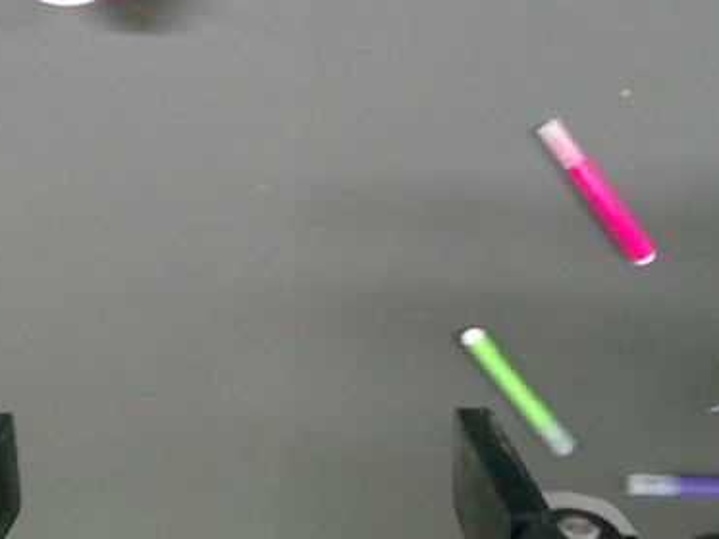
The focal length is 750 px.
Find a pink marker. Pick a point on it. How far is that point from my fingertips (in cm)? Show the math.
Where the fingertips would meet: pixel (238, 459), depth ≈ 16.4 cm
Pink marker: pixel (633, 241), depth ≈ 55.2 cm
Forward = object depth − fingertip depth = 55.2 − 16.4 = 38.8 cm
Right of the fingertips ≈ 26.9 cm
Down from the fingertips ≈ -1.5 cm
Straight-line distance = √(forward² + right² + down²) = √(38.8² + 26.9² + (-1.5)²) = 47.2 cm
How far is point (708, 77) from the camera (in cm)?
53.1
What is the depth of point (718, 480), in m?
0.602
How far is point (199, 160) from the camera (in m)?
0.564
